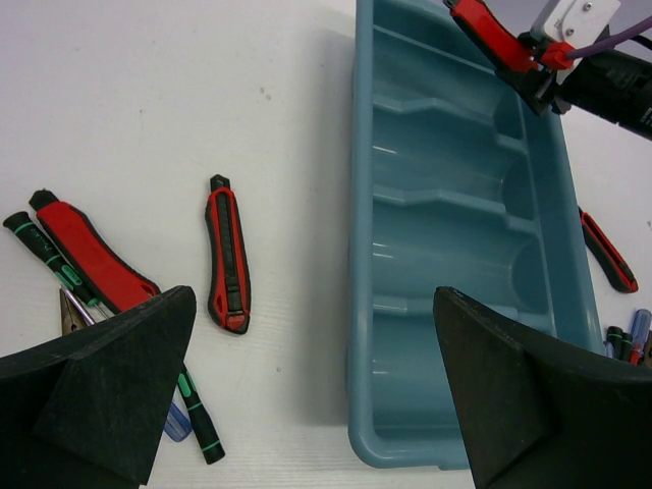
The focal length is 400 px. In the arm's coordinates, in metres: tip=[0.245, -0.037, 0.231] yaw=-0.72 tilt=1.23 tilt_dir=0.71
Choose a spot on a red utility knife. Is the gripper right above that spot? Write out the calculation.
Red utility knife: at (229, 300)
Where the gripper would land: (227, 347)
Gap right in the image ≈ -0.002 m
Gap up in the image ≈ 0.041 m
Image right, in the arm's axes = (cos(yaw), sin(yaw)) = (cos(-0.72), sin(-0.72)) = (0.752, -0.659)
Image up, in the arm's axes = (-sin(yaw), cos(yaw)) = (0.659, 0.752)
Move = gap right · image right + gap up · image up = -0.002 · (0.752, -0.659) + 0.041 · (0.659, 0.752) = (0.026, 0.032) m
New position = tip + move = (0.245, -0.037) + (0.026, 0.032) = (0.271, -0.005) m
Length of the move = √(0.026² + 0.032²) = 0.041 m
Lined up (within 0.02 m)? 0.041 ≥ 0.02, so no
